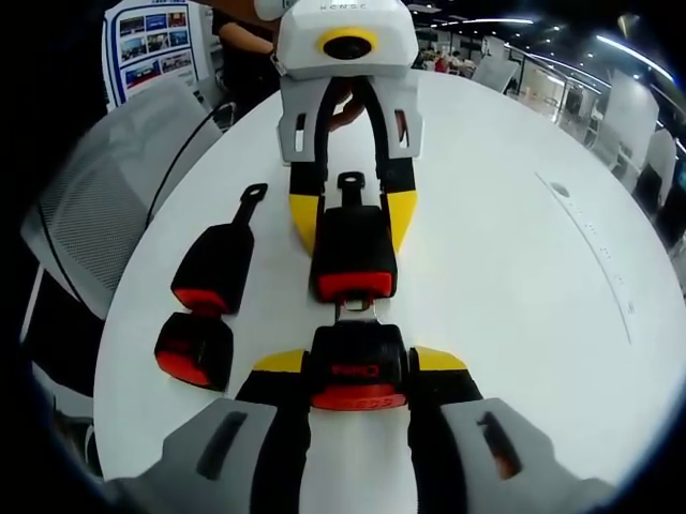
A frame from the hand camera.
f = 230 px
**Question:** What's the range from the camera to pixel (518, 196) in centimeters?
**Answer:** 22.0 cm.

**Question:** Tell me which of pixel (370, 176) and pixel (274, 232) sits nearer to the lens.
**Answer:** Pixel (274, 232).

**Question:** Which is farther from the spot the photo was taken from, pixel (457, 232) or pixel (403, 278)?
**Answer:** Pixel (457, 232).

